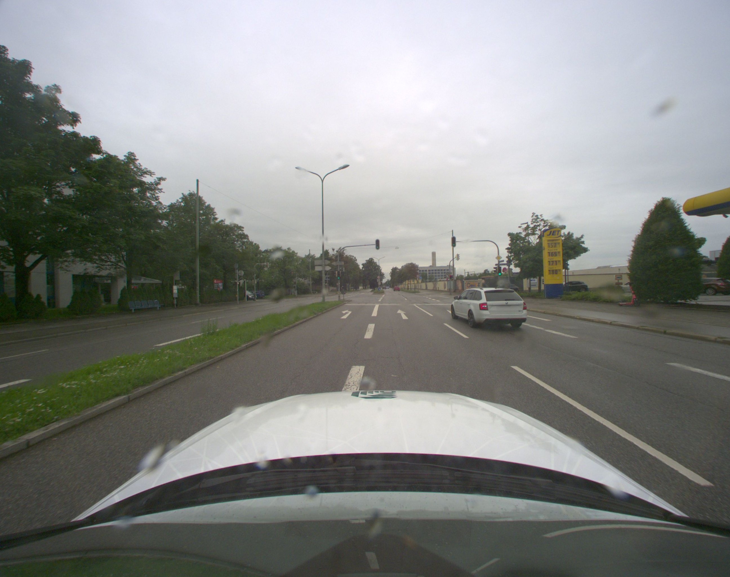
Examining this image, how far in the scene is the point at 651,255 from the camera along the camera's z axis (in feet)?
45.8

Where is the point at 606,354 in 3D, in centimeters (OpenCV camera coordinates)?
(516, 144, 596)

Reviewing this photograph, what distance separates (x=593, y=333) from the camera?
8.49 metres

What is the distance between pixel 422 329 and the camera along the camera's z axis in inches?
379

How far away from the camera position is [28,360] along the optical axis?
6845 millimetres

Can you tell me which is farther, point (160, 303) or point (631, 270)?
point (160, 303)

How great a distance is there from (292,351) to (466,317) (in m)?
7.07

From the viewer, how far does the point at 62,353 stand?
747cm

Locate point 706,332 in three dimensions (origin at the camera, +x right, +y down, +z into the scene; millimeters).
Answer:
(9469, 1268, 7683)

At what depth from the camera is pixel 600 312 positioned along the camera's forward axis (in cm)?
1302

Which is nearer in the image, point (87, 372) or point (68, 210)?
point (87, 372)

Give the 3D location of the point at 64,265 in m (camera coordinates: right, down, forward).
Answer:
(-26.00, -1.79, 23.25)

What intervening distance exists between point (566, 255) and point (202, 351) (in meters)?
29.2

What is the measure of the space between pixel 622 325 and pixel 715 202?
10447 mm

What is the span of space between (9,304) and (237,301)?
21175 millimetres

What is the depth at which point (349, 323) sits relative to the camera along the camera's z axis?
1156 centimetres

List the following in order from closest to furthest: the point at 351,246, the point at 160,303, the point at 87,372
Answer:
the point at 87,372, the point at 160,303, the point at 351,246

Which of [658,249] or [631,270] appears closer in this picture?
[658,249]

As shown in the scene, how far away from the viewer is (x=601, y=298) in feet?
56.4

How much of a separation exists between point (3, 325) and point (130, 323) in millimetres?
5194

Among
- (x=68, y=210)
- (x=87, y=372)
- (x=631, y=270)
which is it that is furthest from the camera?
(x=631, y=270)

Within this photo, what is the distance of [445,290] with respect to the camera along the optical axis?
193 feet

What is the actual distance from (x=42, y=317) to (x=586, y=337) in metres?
25.2
